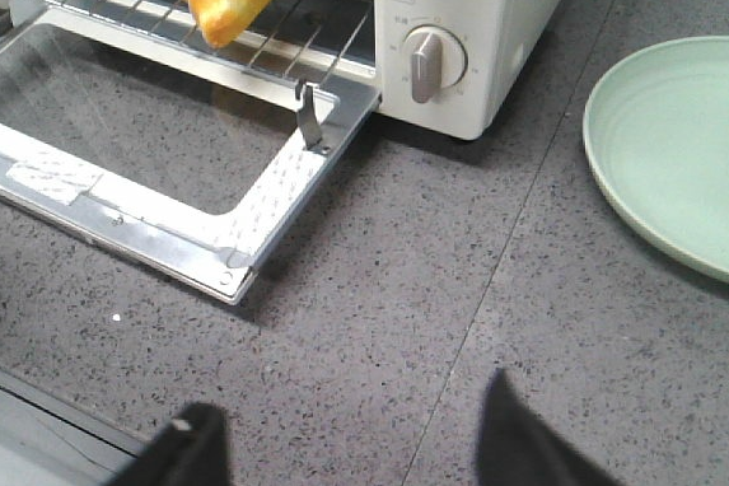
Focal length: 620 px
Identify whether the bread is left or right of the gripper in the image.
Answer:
Left.
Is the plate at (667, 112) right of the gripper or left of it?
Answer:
Right.
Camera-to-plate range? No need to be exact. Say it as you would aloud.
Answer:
Forty centimetres.
